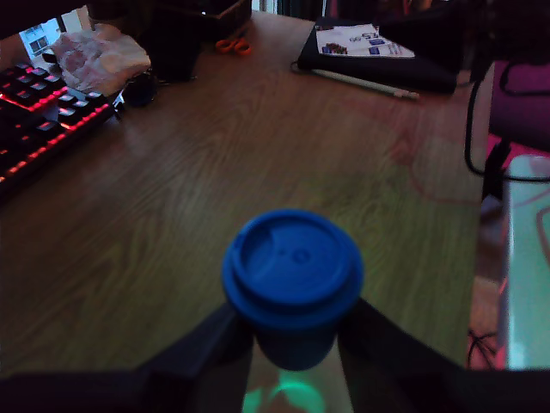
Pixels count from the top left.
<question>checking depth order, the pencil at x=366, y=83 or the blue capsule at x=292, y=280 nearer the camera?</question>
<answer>The blue capsule.</answer>
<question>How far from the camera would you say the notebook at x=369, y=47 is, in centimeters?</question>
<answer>55.1 centimeters.</answer>
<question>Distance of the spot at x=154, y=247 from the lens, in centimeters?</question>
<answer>33.2 centimeters.</answer>
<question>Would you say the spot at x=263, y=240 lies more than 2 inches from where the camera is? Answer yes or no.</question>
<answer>Yes.</answer>
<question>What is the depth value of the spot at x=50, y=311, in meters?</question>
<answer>0.290 meters.</answer>
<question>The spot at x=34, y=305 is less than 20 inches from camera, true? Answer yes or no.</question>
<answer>Yes.</answer>
